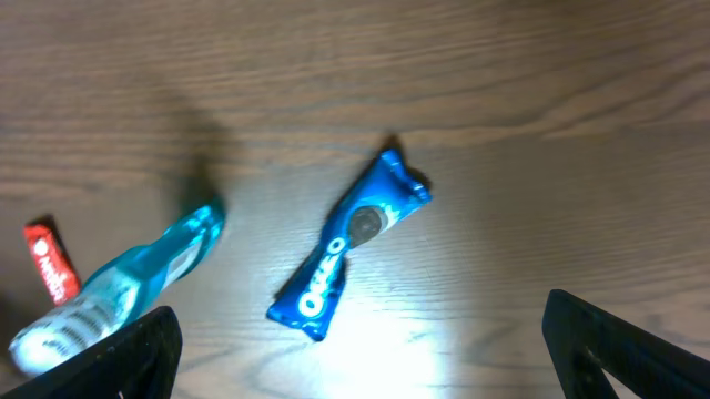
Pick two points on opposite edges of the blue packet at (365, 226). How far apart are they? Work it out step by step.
Physical size ≈ 18.3 cm
Endpoints: (288, 326), (407, 172)
Size in pixels = √((407 - 288)² + (326 - 172)²) = 195 px
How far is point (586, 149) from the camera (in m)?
0.31
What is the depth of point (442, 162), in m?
0.32
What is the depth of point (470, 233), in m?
0.33
